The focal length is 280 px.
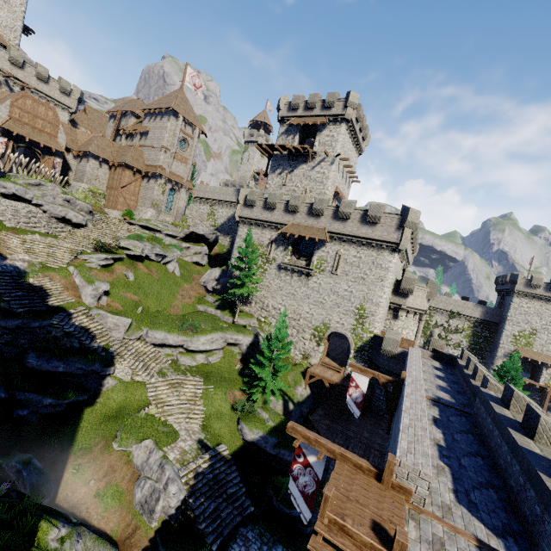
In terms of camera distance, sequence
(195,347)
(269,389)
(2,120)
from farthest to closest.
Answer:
1. (2,120)
2. (195,347)
3. (269,389)

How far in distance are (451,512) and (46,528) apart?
14797mm

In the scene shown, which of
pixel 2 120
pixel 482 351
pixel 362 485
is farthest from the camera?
pixel 482 351

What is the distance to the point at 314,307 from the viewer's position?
30609 mm

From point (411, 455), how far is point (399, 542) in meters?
2.86

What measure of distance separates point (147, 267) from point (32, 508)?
22815 millimetres

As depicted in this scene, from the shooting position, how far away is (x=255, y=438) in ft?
66.4

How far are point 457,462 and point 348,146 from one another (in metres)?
38.4

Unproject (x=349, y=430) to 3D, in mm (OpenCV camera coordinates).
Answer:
(5895, 12445, 22062)

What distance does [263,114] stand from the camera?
262ft

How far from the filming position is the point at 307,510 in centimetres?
950

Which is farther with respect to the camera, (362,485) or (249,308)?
(249,308)

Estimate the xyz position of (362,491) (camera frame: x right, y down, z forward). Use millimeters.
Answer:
(2401, 5984, 7645)

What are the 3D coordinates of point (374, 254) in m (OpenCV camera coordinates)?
(10.13, -2.15, 28.08)

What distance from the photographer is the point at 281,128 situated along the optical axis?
40344 millimetres

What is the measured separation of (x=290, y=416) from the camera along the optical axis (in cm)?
2462

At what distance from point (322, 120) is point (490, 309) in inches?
1796

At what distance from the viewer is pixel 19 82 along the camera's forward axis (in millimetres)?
39438

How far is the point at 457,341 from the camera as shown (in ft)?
176

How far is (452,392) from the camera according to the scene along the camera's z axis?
18.7 metres

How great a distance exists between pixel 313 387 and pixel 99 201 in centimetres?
3716

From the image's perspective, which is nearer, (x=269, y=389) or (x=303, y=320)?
(x=269, y=389)

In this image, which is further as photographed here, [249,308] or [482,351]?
[482,351]
